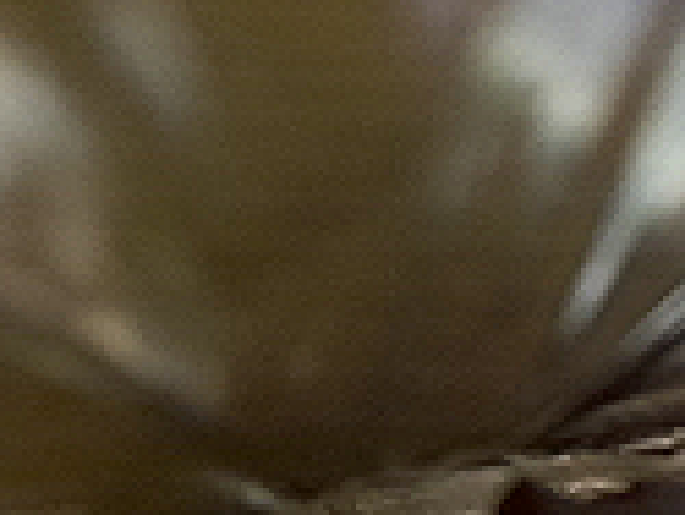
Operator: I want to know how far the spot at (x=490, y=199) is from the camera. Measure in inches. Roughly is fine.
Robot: approximately 3 in
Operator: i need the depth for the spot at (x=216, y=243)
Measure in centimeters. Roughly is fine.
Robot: approximately 6 cm
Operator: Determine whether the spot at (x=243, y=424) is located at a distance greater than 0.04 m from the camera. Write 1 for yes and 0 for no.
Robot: 1
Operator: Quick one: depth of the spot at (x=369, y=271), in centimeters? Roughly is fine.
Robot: approximately 7 cm
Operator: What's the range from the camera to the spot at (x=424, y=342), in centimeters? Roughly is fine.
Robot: approximately 9 cm
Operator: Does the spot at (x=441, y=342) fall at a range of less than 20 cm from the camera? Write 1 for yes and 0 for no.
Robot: 1
